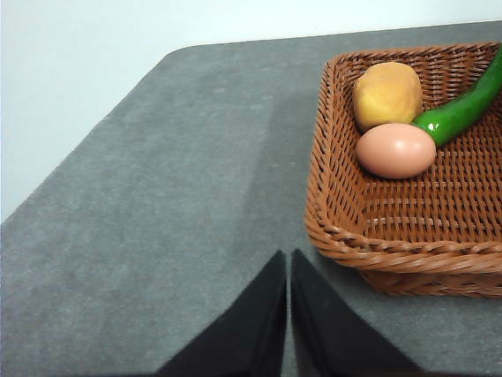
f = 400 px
**Question:** Can you estimate how wide the egg actually is?
A. 4.2 cm
B. 7.5 cm
**Answer:** A

**Question:** Before I go further, how long is the egg?
A. 1.2 cm
B. 5.9 cm
C. 3.5 cm
D. 2.0 cm
**Answer:** B

**Question:** Please identify which of the wicker basket and the green chilli is nearest the camera.
A. the green chilli
B. the wicker basket
**Answer:** B

